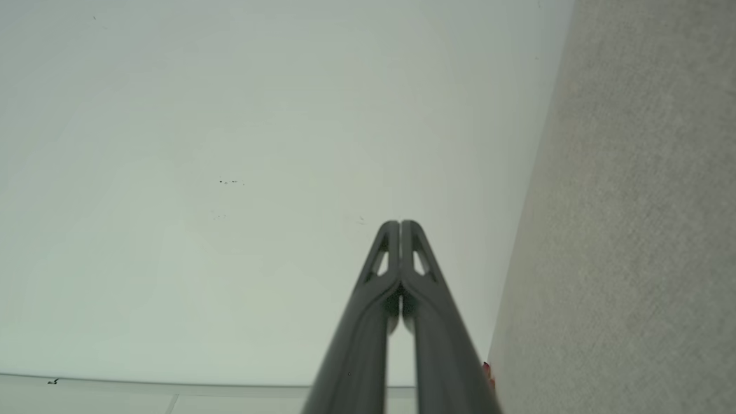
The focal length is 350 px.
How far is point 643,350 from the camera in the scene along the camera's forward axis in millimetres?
172

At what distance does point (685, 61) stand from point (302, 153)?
502mm

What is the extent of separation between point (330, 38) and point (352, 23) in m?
0.04

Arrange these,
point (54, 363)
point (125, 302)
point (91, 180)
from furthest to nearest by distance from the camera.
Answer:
1. point (54, 363)
2. point (125, 302)
3. point (91, 180)

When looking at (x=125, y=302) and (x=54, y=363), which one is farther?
(x=54, y=363)

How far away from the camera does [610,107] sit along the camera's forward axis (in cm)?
20.6

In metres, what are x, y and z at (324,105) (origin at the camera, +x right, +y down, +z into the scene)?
(-0.067, -0.159, 0.544)

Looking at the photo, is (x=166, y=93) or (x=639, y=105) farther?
(x=166, y=93)

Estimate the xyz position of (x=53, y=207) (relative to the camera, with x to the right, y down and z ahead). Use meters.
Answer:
(-0.580, 0.000, 0.657)

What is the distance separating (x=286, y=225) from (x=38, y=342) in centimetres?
72.9

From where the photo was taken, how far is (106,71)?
1.789 ft

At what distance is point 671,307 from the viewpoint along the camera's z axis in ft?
0.50

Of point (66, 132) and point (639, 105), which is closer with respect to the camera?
point (639, 105)

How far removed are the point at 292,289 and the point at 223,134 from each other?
330 millimetres

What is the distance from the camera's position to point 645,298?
171 mm

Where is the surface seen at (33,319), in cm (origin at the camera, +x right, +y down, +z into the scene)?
(-76.0, 25.5, 79.9)

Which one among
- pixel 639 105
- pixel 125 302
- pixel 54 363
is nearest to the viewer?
pixel 639 105

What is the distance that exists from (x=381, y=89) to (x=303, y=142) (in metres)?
0.15

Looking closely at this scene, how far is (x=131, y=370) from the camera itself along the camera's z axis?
0.86 metres

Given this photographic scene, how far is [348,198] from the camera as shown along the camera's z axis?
60.7 cm

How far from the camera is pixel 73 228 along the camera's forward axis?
2.215 ft

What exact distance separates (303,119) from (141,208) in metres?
0.35

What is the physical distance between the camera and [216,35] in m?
0.51
